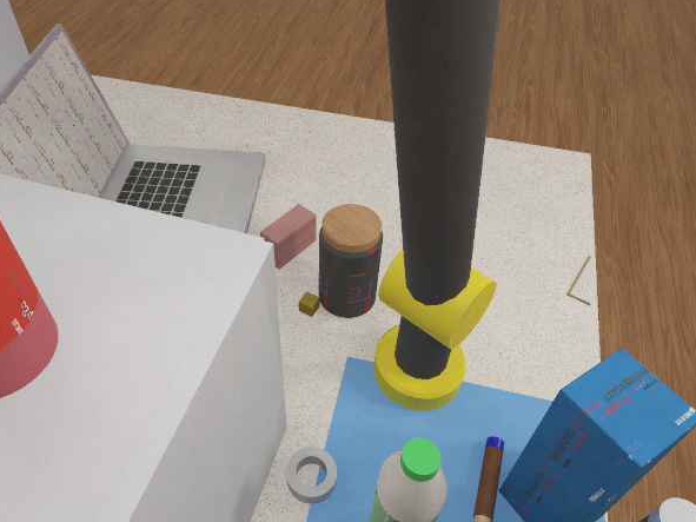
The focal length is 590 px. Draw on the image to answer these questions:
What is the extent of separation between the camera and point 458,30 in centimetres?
30.3

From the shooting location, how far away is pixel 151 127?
1027 millimetres

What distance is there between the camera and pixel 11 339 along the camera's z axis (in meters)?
0.322

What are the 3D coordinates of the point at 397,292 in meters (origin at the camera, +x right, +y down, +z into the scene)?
(0.047, 0.031, 0.583)

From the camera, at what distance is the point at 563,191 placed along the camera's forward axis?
0.952 meters

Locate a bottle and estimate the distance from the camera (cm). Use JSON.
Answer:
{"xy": [410, 490], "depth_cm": 47.4}

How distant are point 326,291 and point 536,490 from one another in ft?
1.042

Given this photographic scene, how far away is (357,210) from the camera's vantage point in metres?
0.700

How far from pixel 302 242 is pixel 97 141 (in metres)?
0.365

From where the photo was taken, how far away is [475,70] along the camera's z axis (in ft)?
1.082

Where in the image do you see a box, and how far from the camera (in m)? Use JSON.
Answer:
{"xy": [595, 448], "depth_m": 0.467}

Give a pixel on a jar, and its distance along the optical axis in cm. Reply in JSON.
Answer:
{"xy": [349, 259], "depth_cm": 67.6}

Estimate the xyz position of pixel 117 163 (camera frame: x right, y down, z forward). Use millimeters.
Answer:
(-378, -160, 932)

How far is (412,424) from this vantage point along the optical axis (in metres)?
0.671

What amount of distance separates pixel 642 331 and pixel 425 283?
1467 mm

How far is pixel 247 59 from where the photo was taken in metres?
2.718

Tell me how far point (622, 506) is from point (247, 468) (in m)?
1.212
